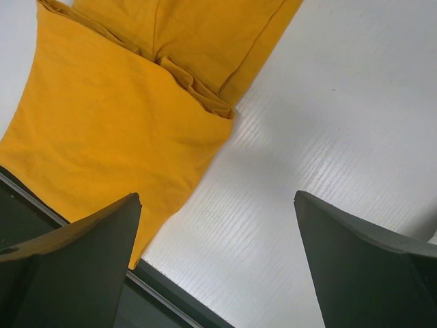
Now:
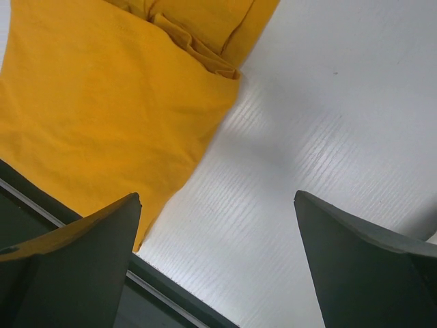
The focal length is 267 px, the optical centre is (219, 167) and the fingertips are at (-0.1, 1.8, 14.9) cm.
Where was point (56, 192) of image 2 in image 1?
[62, 209]
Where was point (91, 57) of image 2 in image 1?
[103, 90]
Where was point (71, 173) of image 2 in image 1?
[77, 192]
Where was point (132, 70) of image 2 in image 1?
[139, 103]
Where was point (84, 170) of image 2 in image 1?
[90, 188]
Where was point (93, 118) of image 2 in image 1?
[100, 143]
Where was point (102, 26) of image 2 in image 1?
[115, 65]
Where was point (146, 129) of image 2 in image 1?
[149, 154]
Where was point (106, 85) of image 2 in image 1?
[115, 115]
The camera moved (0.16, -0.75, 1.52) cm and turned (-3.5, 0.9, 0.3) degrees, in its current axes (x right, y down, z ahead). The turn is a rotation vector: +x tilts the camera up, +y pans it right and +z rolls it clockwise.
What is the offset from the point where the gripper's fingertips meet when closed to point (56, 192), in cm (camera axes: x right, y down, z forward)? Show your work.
Same point in image 1: (62, 209)
Lens distortion: small
Corrected for the turn = (62, 209) rotated by (3.5, -0.9, -0.3) degrees = (58, 194)
Parallax in x = 58 - 56 = 2 px, too small to triangulate
Depth: about 27.6 cm
Right of the camera: about -17.0 cm
Down from the camera: about 2.6 cm
From the fingertips = (right, down, depth) - fingertips = (-17.0, 2.6, 27.6) - (-0.1, 1.8, 14.9) = (-16.9, 0.8, 12.7) cm
Between the fingers? no
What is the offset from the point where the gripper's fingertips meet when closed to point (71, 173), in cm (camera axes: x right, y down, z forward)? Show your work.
Same point in image 1: (77, 192)
Lens distortion: small
Corrected for the turn = (77, 192) rotated by (3.5, -0.9, -0.3) degrees = (72, 177)
Parallax in y = 177 - 173 = 4 px, too small to triangulate
Depth: about 27.0 cm
Right of the camera = (x - centre x) * depth / focal length = (71 - 219) * 27.0 / 267 = -15.0 cm
Down from the camera = (y - centre y) * depth / focal length = (173 - 167) * 27.0 / 267 = 0.6 cm
From the fingertips = (right, down, depth) - fingertips = (-15.0, 0.6, 27.0) - (-0.1, 1.8, 14.9) = (-14.9, -1.2, 12.1) cm
Between the fingers? no
